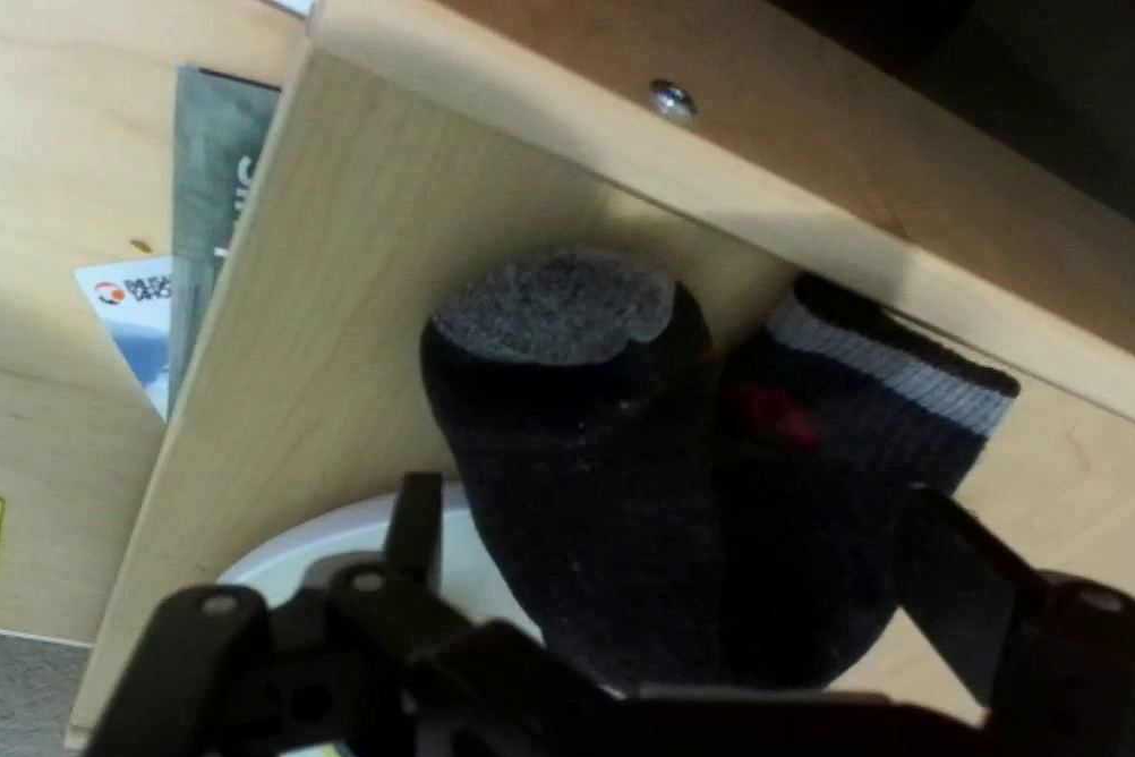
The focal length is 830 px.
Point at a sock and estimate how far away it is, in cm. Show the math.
Location: (862, 411)
Opposite edges: (720, 643), (901, 325)
Size in pixels = √((901 - 720)² + (643 - 325)²) = 366 px
Physical size ≈ 10.3 cm
Depth = focal length × physical size / size in pixels = 830 × 10.3 / 366 = 23.4 cm
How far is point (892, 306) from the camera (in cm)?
23.7
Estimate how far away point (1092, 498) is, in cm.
31.7
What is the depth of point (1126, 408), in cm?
27.9
